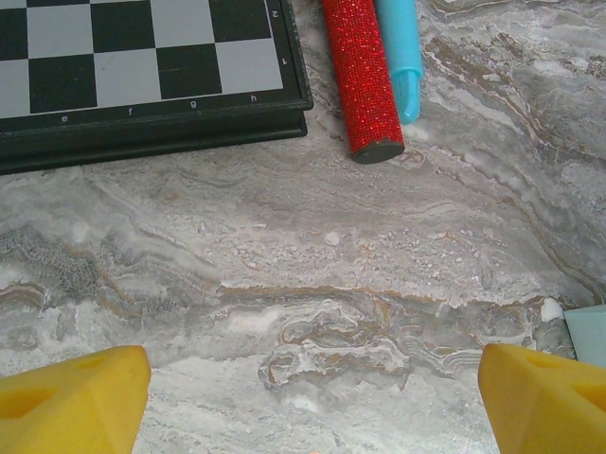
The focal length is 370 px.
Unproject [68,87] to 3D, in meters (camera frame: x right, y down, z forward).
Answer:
(-0.154, -0.090, 0.237)

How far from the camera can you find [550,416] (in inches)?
2.63

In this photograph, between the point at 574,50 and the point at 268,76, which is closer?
the point at 268,76

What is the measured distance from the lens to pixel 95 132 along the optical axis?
0.24 metres

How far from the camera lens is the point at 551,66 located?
0.34 meters

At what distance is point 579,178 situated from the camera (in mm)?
315

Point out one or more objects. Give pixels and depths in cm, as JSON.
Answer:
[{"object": "checkerboard", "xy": [142, 57], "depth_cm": 24.8}]

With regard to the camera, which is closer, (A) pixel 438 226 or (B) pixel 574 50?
(A) pixel 438 226

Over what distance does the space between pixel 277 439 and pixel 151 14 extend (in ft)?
0.99

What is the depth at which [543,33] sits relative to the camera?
0.35 meters

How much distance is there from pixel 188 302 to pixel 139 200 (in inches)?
3.24

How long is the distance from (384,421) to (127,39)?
12.37 inches

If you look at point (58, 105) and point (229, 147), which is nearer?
point (58, 105)

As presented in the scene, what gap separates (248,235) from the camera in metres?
0.27

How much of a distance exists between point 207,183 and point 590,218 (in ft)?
1.03

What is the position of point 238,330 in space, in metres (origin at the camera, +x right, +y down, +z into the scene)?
(-0.048, 0.071, 0.255)

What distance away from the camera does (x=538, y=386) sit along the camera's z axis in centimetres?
7.0

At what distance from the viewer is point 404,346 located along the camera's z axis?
266 millimetres
